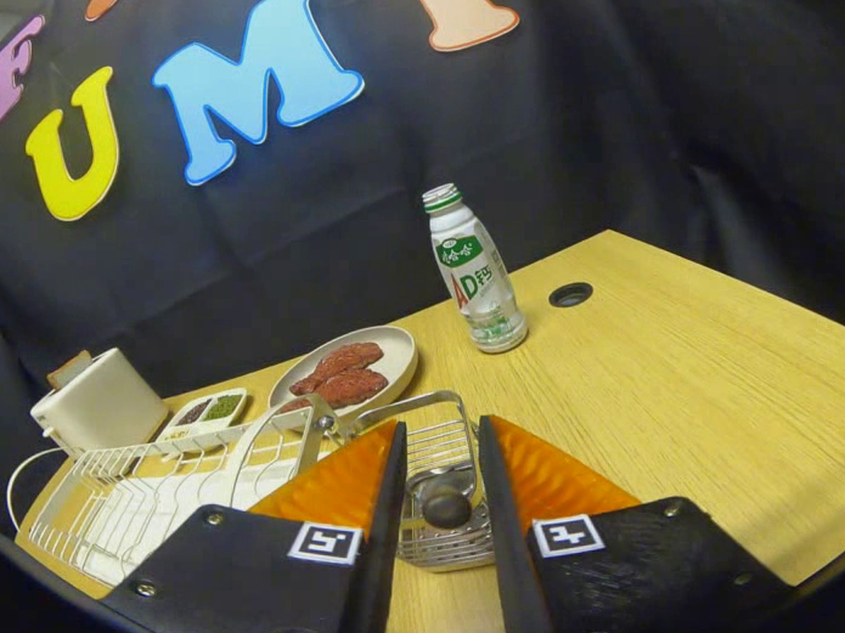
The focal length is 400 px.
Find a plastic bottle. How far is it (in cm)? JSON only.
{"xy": [475, 270], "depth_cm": 37.6}
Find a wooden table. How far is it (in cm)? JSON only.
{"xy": [720, 397], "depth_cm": 20.9}
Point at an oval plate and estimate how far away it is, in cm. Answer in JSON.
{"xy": [392, 354], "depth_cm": 47.0}
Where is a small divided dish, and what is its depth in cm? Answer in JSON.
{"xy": [207, 411], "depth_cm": 48.6}
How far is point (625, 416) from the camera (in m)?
0.24
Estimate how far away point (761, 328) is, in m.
0.24
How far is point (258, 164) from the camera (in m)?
0.59
